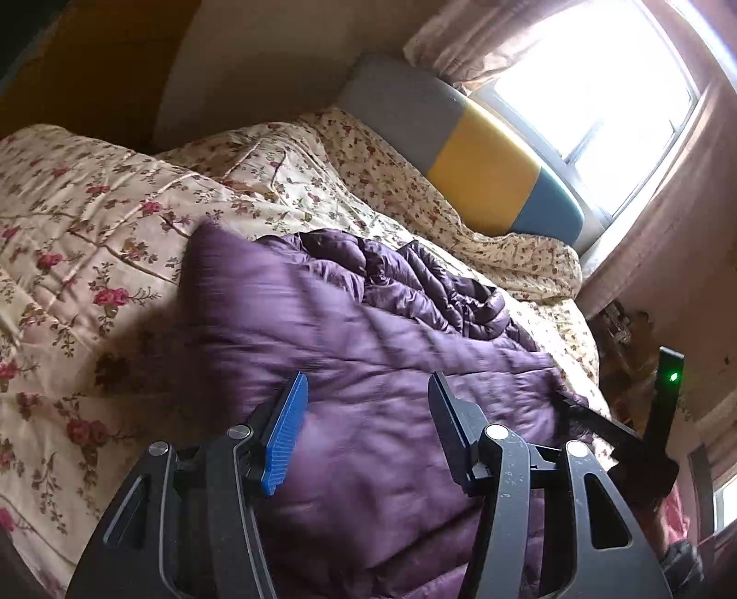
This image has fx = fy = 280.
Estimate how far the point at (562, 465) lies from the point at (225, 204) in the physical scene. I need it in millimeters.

Somewhere around 324 mm.

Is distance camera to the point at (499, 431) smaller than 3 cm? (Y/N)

N

